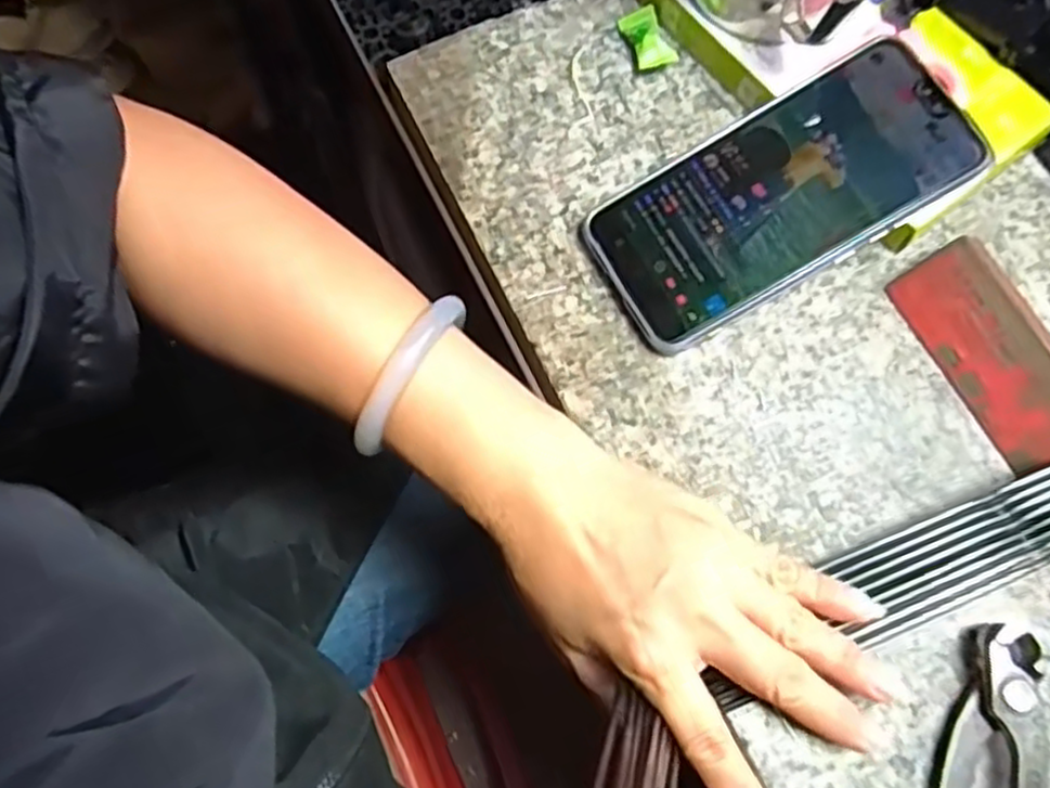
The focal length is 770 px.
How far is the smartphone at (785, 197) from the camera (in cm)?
33.3
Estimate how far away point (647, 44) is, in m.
0.363
